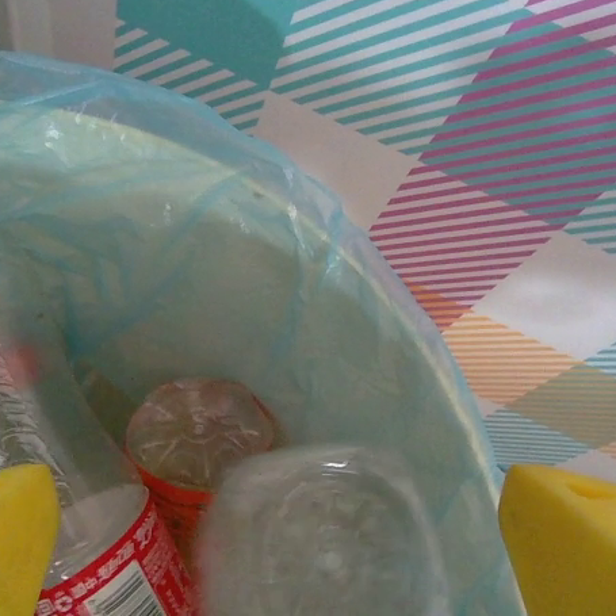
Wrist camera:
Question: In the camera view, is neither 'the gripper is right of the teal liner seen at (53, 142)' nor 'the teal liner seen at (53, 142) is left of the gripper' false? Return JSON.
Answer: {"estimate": "yes"}

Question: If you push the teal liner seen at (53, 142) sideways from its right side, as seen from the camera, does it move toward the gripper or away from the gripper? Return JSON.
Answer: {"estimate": "away from the gripper"}

